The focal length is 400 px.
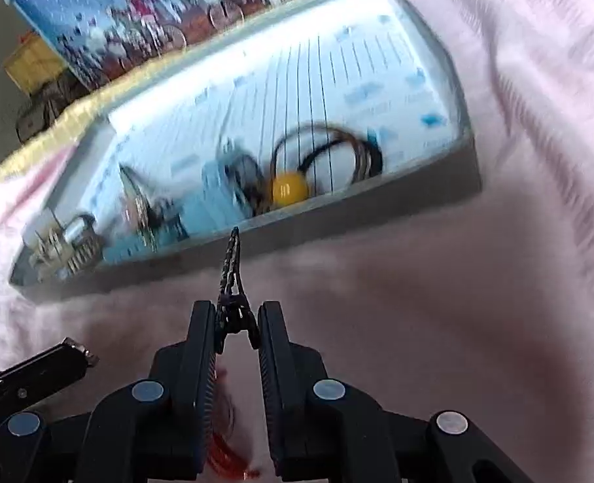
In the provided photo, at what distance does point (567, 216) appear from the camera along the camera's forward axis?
13.2 cm

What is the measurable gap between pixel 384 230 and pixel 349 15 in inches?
9.52

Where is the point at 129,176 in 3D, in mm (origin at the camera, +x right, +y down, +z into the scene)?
(-148, -57, 331)

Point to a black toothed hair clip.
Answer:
(231,279)

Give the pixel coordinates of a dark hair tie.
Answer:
(337, 137)

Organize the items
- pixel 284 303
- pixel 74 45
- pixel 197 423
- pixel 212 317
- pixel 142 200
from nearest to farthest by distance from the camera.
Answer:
pixel 197 423 → pixel 212 317 → pixel 284 303 → pixel 142 200 → pixel 74 45

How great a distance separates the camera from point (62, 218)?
1.121 feet

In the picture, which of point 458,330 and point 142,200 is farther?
point 142,200

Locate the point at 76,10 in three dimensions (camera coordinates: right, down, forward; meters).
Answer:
(-0.654, -0.707, 0.943)

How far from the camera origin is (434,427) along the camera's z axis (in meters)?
0.069

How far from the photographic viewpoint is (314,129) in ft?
0.818

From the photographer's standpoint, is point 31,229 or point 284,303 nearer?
point 284,303

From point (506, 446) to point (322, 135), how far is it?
7.74 inches

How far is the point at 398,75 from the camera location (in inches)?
9.64

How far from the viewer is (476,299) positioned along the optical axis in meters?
0.134

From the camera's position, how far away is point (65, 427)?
2.48 inches

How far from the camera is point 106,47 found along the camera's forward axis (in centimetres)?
105.1

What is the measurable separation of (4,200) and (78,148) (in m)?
0.119

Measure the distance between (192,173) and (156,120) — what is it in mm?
138
